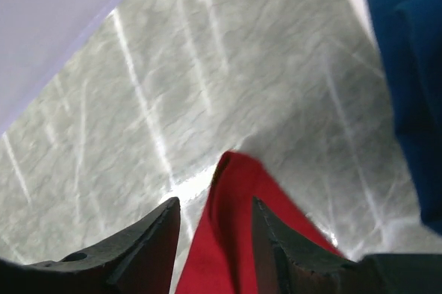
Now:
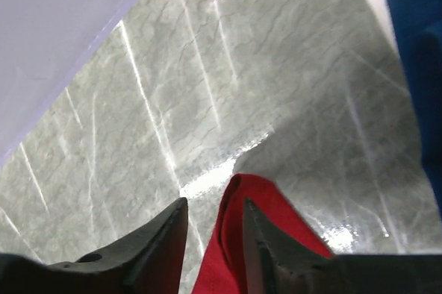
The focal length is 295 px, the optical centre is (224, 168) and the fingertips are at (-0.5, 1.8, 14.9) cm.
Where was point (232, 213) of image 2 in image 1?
[223, 189]
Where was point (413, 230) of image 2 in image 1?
[388, 201]
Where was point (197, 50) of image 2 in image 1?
[188, 37]
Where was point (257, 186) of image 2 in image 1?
[245, 165]
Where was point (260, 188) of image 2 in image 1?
[248, 167]
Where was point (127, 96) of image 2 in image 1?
[118, 82]
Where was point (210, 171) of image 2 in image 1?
[199, 155]
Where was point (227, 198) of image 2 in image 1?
[218, 174]
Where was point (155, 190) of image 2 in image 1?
[145, 176]
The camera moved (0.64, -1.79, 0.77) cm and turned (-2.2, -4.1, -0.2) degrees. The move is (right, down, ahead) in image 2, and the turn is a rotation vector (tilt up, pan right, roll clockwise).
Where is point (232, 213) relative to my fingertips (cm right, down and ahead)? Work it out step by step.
In image 1: (223, 189)
Lens distortion: small
With the camera's turn undone = (223, 189) rotated by (2.2, 4.1, 0.2) degrees = (244, 178)
Shift in y = 178 - 213 = -35 px
Pixels from centre = 178 - 168 = 10 px
Depth = (focal length * move down - pixels from centre * move ahead) / shift = (295 * (-1.79) - 10 * 0.77) / (-35) = (-528.05 - 7.7) / (-35) = -535.75 / (-35) = 15.3 cm
Right of the camera = (x - centre x) * depth / focal length = (232 - 224) * 15.3 / 295 = 0.4 cm
Down from the camera = (y - centre y) * depth / focal length = (213 - 168) * 15.3 / 295 = 2.3 cm
Offset = (right, down, depth) - fingertips = (0.4, 2.3, 15.3) - (-0.5, 1.8, 14.9) = (0.9, 0.5, 0.4) cm
Is that point where the fingertips would close? yes
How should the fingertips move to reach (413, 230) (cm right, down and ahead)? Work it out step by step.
In image 1: (388, 201)
Lens distortion: small
With the camera's turn undone = (388, 201) rotated by (2.2, 4.1, 0.2) degrees = (416, 191)
Shift in y = 191 - 230 = -39 px
Pixels from centre = 191 - 168 = 23 px
Depth = (focal length * move down - pixels from centre * move ahead) / shift = (295 * (-1.79) - 23 * 0.77) / (-39) = (-528.05 - 17.71) / (-39) = -545.76 / (-39) = 14.0 cm
Right of the camera = (x - centre x) * depth / focal length = (413 - 224) * 14.0 / 295 = 9.0 cm
Down from the camera = (y - centre y) * depth / focal length = (230 - 168) * 14.0 / 295 = 2.9 cm
Offset = (right, down, depth) - fingertips = (9.0, 2.9, 14.0) - (-0.5, 1.8, 14.9) = (9.5, 1.1, -0.9) cm
Is that point where the fingertips would close? no
